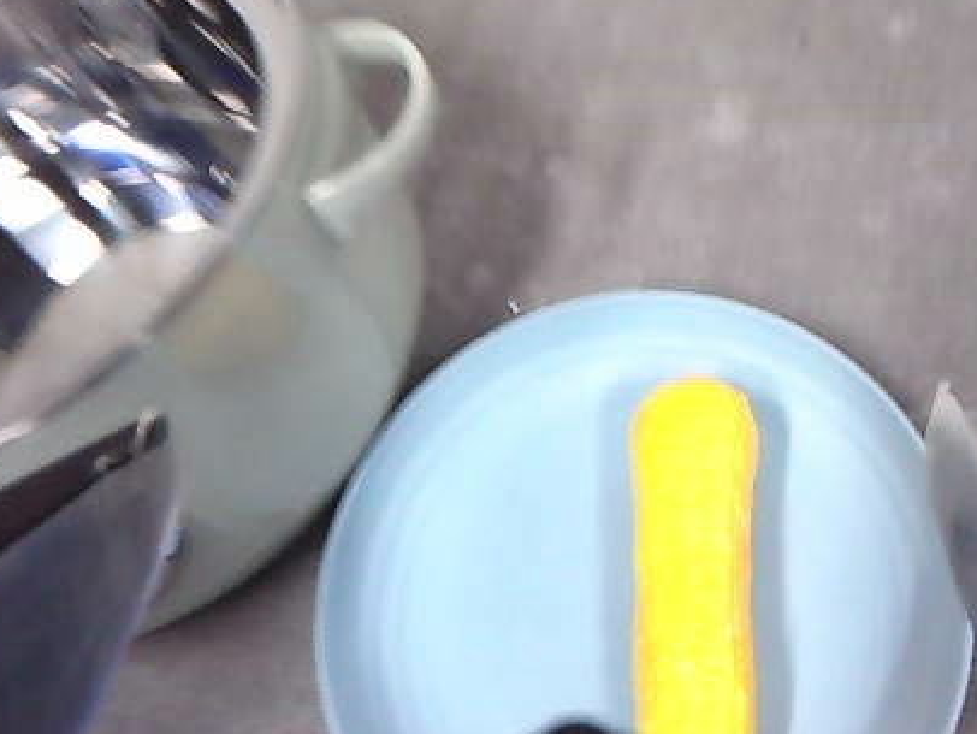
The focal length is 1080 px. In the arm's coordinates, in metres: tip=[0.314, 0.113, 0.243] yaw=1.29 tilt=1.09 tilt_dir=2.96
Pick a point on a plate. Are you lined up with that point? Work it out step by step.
Plate: pixel (475, 593)
Going straight down, the gripper lands: below the picture
Offset right in the picture ≈ -0.067 m
Offset up in the picture ≈ 0.077 m
Picture right, in the arm's axes = (cos(yaw), sin(yaw)) = (cos(1.29), sin(1.29)) = (0.277, 0.961)
Picture up, in the arm's axes = (-sin(yaw), cos(yaw)) = (-0.961, 0.277)
Move = offset right · picture right + offset up · picture up = -0.067 · (0.277, 0.961) + 0.077 · (-0.961, 0.277) = (-0.093, -0.043) m
New position = tip + move = (0.314, 0.113) + (-0.093, -0.043) = (0.221, 0.070) m
Length of the move = √((-0.093)² + (-0.043)²) = 0.102 m
Lined up (within 0.02 m)? 0.102 ≥ 0.02, so no
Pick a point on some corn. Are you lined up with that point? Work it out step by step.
Corn: pixel (694, 429)
Going straight down, the gripper lands: below the picture
Offset right in the picture ≈ 0.010 m
Offset up in the picture ≈ 0.109 m
Picture right, in the arm's axes = (cos(yaw), sin(yaw)) = (cos(1.29), sin(1.29)) = (0.277, 0.961)
Picture up, in the arm's axes = (-sin(yaw), cos(yaw)) = (-0.961, 0.277)
Move = offset right · picture right + offset up · picture up = 0.010 · (0.277, 0.961) + 0.109 · (-0.961, 0.277) = (-0.102, 0.040) m
New position = tip + move = (0.314, 0.113) + (-0.102, 0.040) = (0.212, 0.153) m
Length of the move = √((-0.102)² + 0.040²) = 0.110 m
Lined up (within 0.02 m)? 0.110 ≥ 0.02, so no
